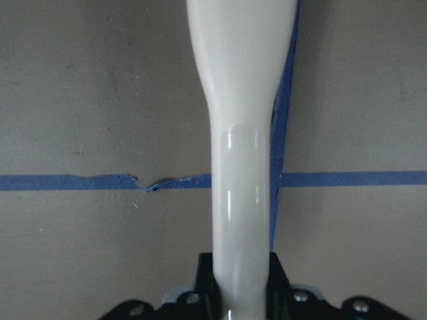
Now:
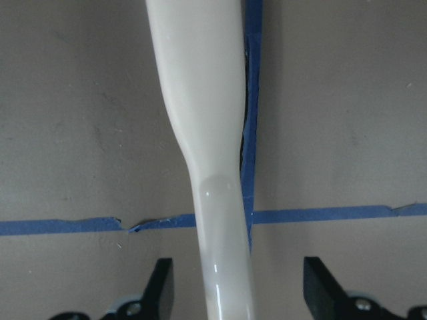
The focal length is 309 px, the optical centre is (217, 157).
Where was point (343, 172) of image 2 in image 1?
[385, 132]
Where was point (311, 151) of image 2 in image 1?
[352, 106]
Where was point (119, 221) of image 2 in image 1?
[136, 178]
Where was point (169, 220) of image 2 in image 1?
[189, 179]
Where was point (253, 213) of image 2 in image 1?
[281, 174]
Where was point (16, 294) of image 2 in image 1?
[27, 252]
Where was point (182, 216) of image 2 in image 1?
[204, 176]
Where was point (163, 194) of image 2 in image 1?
[183, 150]
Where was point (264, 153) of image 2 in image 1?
[298, 108]
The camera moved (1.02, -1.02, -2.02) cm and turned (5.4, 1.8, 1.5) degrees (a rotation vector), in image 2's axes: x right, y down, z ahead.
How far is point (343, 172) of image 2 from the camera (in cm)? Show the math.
In image 1: (385, 132)
Lens distortion: small
With the camera's turn undone = (385, 132) rotated by (-5.4, -1.8, -1.5) degrees = (372, 157)
Disparity in x = 372 − 343 = 29 px
Pixels from centre = 372 − 217 = 155 px
Depth = (focal length × move right − pixels from centre × move ahead) ÷ disparity = (309 × 1.02 − 155 × (-2.02)) ÷ 29 = (315.18 − (-313.1)) ÷ 29 = 628.28 ÷ 29 = 21.7 cm
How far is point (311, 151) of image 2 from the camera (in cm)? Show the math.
In image 1: (352, 106)
Lens distortion: small
With the camera's turn undone = (352, 106) rotated by (-5.4, -1.8, -1.5) degrees = (338, 133)
Disparity in x = 338 − 311 = 27 px
Pixels from centre = 338 − 217 = 121 px
Depth = (focal length × move right − pixels from centre × move ahead) ÷ disparity = (309 × 1.02 − 121 × (-2.02)) ÷ 27 = (315.18 − (-244.42)) ÷ 27 = 559.6 ÷ 27 = 20.7 cm
